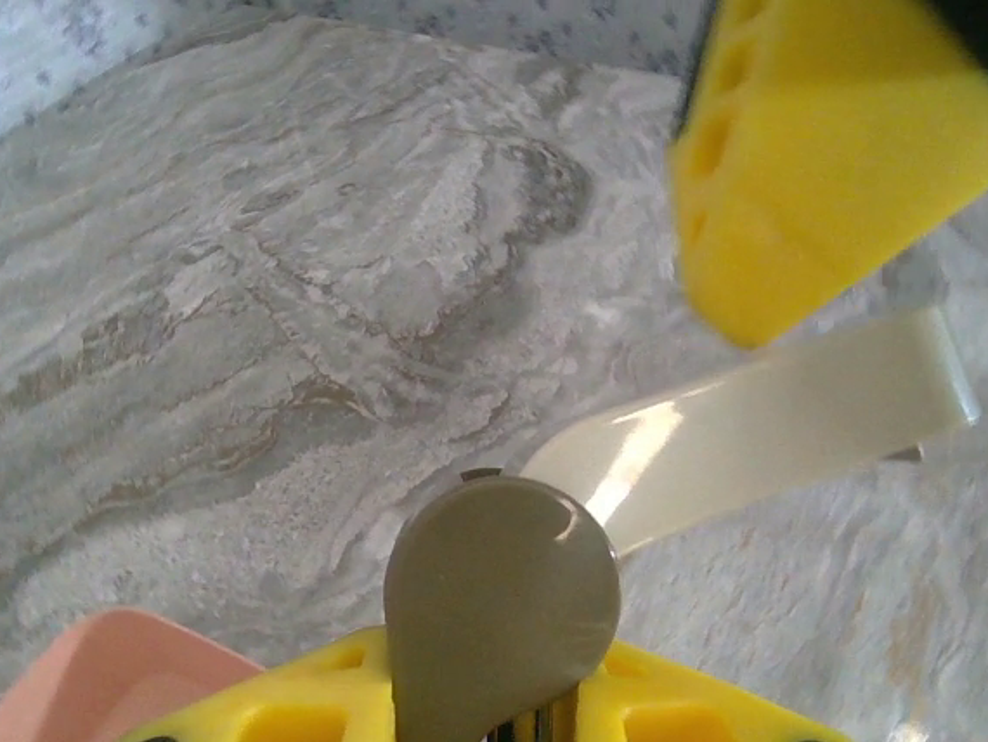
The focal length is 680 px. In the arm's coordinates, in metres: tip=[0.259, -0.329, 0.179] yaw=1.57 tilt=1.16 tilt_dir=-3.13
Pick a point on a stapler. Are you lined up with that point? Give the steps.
Stapler: at (501, 598)
Spot straight below the gripper: (484, 673)
Error right in the picture ≈ 0.003 m
Error up in the picture ≈ -0.002 m
Picture right, in the arm's axes = (cos(yaw), sin(yaw)) = (cos(1.57), sin(1.57)) = (0.001, 1.000)
Picture up, in the arm's axes = (-sin(yaw), cos(yaw)) = (-1.000, 0.001)
Move = error right × picture right + error up × picture up = 0.003 × (0.001, 1.000) + (-0.002) × (-1.000, 0.001) = (0.002, 0.003) m
Goal = tip + move = (0.259, -0.329) + (0.002, 0.003) = (0.261, -0.326) m
Length of the move = √(0.002² + 0.003²) = 0.004 m
Lined up (within 0.02 m)? 0.004 < 0.02, so yes
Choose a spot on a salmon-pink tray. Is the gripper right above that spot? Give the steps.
Salmon-pink tray: at (87, 696)
Spot straight below the gripper: (484, 673)
Error right in the picture ≈ -0.142 m
Error up in the picture ≈ 0.044 m, after correcting for the viewing angle (in raw pixels, the point is below the landing spot)
Picture right, in the arm's axes = (cos(yaw), sin(yaw)) = (cos(1.57), sin(1.57)) = (0.001, 1.000)
Picture up, in the arm's axes = (-sin(yaw), cos(yaw)) = (-1.000, 0.001)
Move = error right × picture right + error up × picture up = -0.142 × (0.001, 1.000) + 0.044 × (-1.000, 0.001) = (-0.044, -0.142) m
Goal = tip + move = (0.259, -0.329) + (-0.044, -0.142) = (0.215, -0.471) m
Length of the move = √((-0.044)² + (-0.142)²) = 0.149 m
Lined up (within 0.02 m)? 0.149 ≥ 0.02, so no
